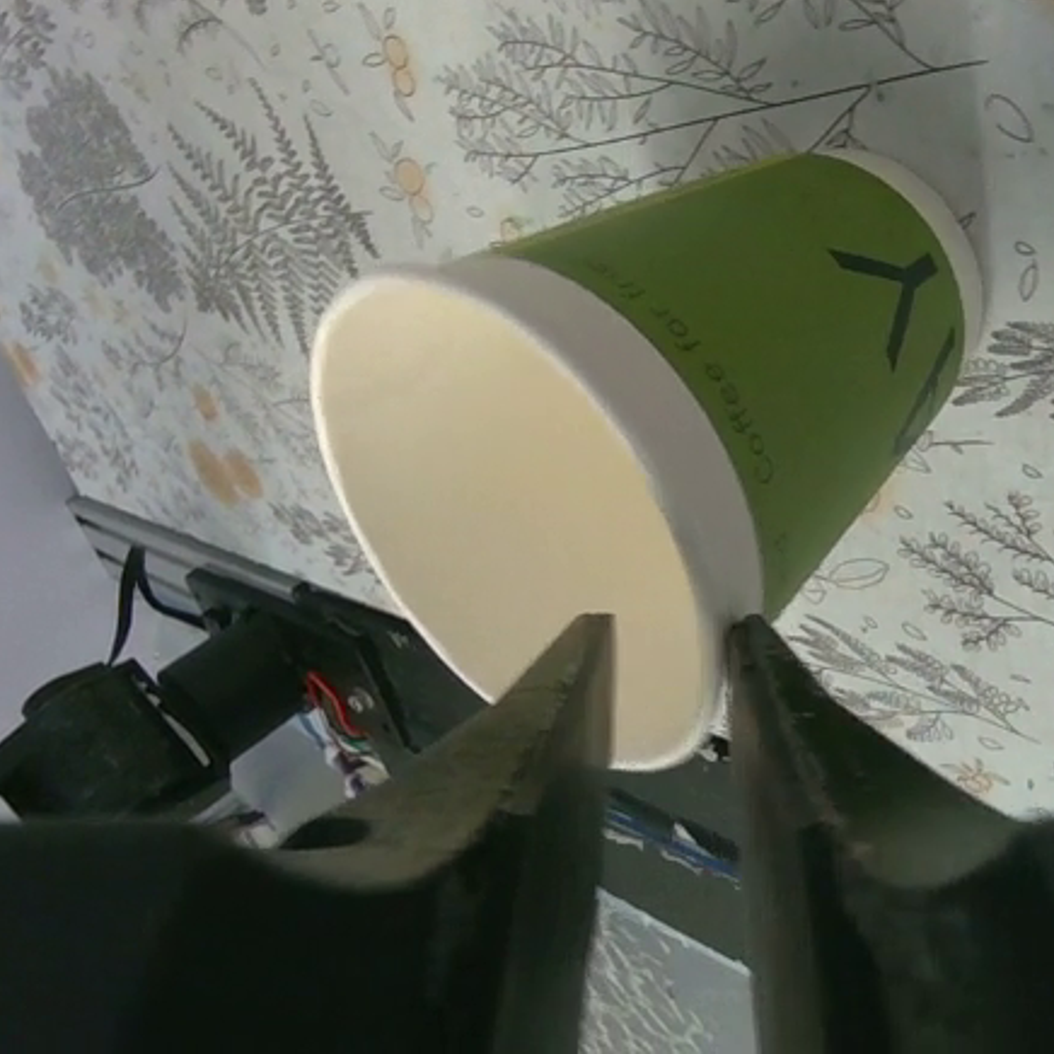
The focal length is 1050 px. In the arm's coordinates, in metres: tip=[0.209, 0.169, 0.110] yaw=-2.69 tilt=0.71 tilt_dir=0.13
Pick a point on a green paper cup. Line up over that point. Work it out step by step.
Green paper cup: at (777, 356)
Where the gripper would land: (899, 410)
Offset right in the image: about -0.003 m
Offset up in the image: about 0.027 m
Image right, in the arm's axes = (cos(yaw), sin(yaw)) = (cos(-2.69), sin(-2.69)) = (-0.900, -0.436)
Image up, in the arm's axes = (-sin(yaw), cos(yaw)) = (0.436, -0.900)
Move = offset right * image right + offset up * image up = -0.003 * (-0.900, -0.436) + 0.027 * (0.436, -0.900) = (0.014, -0.023) m
Goal = tip + move = (0.209, 0.169) + (0.014, -0.023) = (0.223, 0.146) m
Length of the move = sqrt(0.014^2 + (-0.023)^2) = 0.027 m
Already lined up (within 0.02 m)? 0.027 >= 0.02, so no
